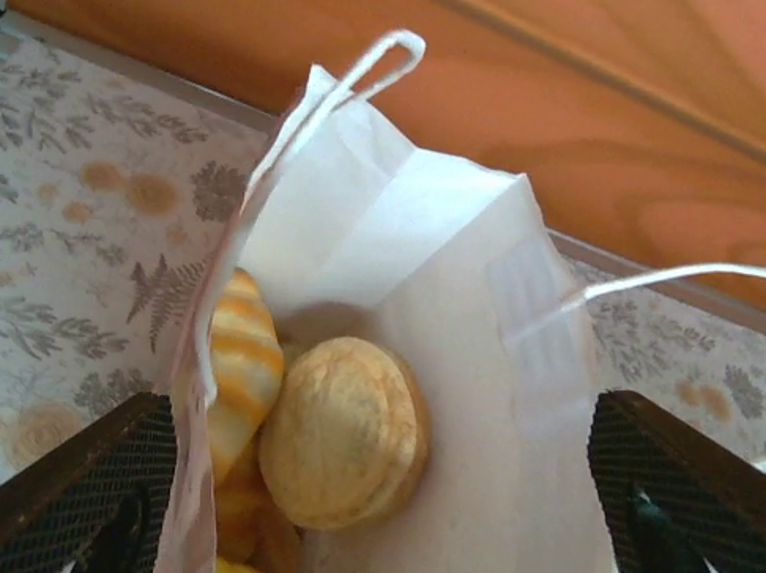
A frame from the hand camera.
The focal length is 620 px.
The estimated distance from the bag near x=396, y=219 to the fake bread near x=341, y=433 is 0.11 m.
The fake bread has a width of 0.08 m.
The depth of the bag is 0.30 m.
The fake bread lies at roughly 0.29 m from the camera.
